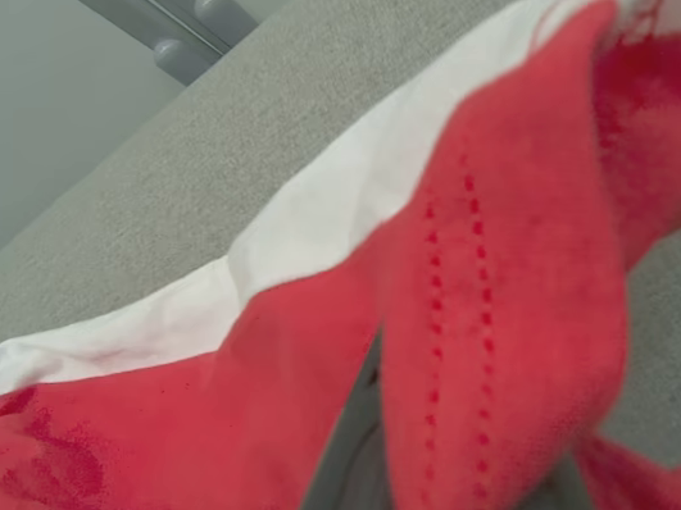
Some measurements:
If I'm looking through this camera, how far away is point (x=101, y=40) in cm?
62.3 cm
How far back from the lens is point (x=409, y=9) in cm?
23.8 cm
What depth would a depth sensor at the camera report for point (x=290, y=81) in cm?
26.6 cm
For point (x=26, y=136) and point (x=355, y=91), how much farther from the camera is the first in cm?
44.1 cm
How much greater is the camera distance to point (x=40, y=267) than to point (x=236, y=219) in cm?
8.0 cm
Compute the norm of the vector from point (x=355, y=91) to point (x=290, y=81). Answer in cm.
3.9 cm
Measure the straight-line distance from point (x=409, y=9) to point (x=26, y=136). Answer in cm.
56.3 cm
